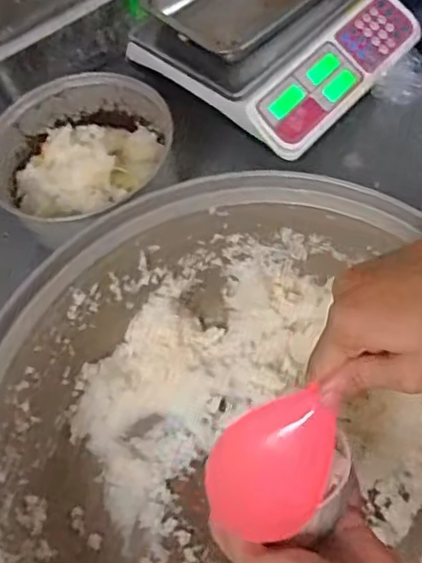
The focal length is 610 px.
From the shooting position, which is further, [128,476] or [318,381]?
[128,476]

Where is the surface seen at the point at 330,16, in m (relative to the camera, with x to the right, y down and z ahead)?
(0.174, -0.385, 0.830)

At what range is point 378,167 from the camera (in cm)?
83.0

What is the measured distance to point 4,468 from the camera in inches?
21.77

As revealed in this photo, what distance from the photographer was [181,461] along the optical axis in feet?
2.175

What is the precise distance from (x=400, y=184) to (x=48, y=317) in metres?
0.502

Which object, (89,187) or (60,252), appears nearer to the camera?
(60,252)

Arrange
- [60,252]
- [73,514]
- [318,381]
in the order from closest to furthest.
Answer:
[318,381] < [60,252] < [73,514]

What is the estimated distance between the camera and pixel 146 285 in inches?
26.01

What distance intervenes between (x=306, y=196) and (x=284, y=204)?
0.025 m

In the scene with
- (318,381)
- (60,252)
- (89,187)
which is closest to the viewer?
(318,381)

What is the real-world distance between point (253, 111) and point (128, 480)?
0.465m

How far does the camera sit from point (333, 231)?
2.014ft

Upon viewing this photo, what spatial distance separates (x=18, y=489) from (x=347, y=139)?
22.75 inches

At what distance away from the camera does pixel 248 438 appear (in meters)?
0.401

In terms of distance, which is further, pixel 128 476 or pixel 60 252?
pixel 128 476

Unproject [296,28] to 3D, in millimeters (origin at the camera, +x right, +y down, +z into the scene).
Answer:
(121, -358, 814)

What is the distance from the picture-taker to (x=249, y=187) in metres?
0.599

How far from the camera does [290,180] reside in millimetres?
590

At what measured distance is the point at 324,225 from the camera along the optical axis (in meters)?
0.612

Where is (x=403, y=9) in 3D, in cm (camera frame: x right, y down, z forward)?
(29.7, -42.0, 87.2)

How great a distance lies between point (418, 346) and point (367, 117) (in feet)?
1.926

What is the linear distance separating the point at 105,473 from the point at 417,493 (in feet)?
1.002
